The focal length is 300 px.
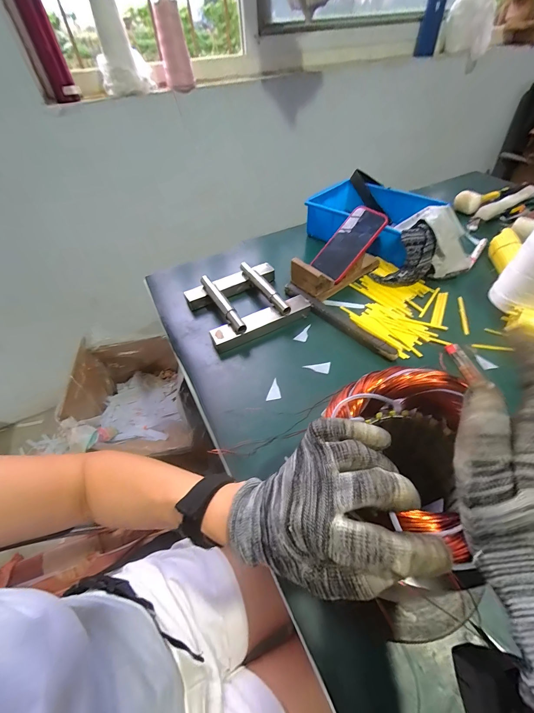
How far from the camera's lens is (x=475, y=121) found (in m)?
1.325

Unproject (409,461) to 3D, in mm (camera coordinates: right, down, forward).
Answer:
(141, 104, 292)

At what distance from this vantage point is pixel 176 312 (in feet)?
1.954

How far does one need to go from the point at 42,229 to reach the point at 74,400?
2.606ft

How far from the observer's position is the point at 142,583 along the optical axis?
429 mm

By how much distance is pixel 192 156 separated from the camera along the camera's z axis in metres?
1.061

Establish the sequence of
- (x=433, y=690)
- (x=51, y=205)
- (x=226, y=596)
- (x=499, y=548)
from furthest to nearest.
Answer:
(x=51, y=205)
(x=226, y=596)
(x=433, y=690)
(x=499, y=548)

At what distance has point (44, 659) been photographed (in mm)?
181

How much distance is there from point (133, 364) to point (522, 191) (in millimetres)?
1330

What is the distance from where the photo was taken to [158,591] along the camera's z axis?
0.423m

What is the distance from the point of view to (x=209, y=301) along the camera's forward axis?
599mm

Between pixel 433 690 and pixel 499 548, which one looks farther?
pixel 433 690

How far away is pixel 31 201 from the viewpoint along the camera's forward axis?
1.078 m

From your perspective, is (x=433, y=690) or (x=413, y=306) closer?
(x=433, y=690)

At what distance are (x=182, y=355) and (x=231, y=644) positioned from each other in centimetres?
43.2

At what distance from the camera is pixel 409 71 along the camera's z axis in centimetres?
111.2

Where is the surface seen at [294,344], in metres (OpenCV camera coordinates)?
(0.050, -0.022, 0.532)

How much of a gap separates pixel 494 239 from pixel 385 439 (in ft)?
2.327

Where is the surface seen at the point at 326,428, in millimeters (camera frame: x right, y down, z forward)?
(40, 49, 199)

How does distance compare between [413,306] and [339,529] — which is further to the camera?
[413,306]

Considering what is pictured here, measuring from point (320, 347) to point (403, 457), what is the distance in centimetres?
25.7

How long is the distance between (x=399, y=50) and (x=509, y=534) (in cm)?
175.3

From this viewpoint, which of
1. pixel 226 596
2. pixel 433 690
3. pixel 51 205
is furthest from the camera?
pixel 51 205
